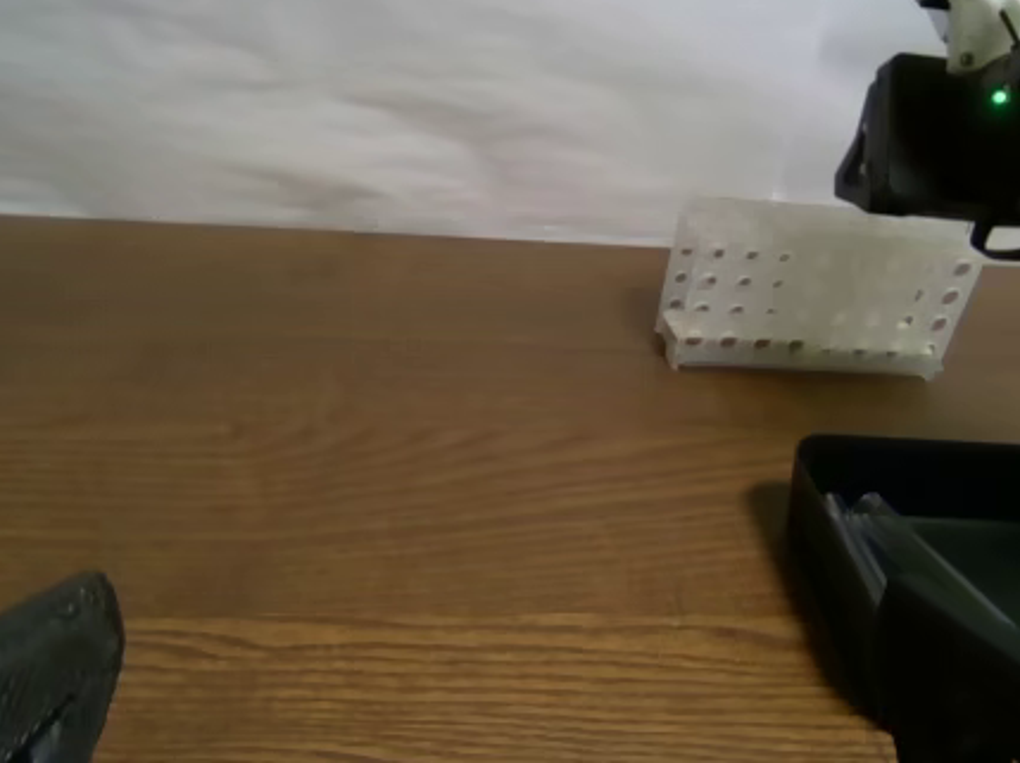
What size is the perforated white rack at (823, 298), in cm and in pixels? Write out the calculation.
True size ~ 18.7 cm
Edge pixels: (663, 281), (970, 293)
Apparent size = sqrt((970 - 663)**2 + (293 - 281)**2) = 307 px
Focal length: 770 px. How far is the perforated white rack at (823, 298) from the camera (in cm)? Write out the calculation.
Depth = focal length * true size / apparent size = 770 * 18.7 / 307 = 46.9 cm
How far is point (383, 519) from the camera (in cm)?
35.3
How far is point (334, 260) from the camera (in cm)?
58.2
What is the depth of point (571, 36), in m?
0.562
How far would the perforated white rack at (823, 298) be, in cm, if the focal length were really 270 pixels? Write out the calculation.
Depth = focal length * true size / apparent size = 270 * 18.7 / 307 = 16.4 cm
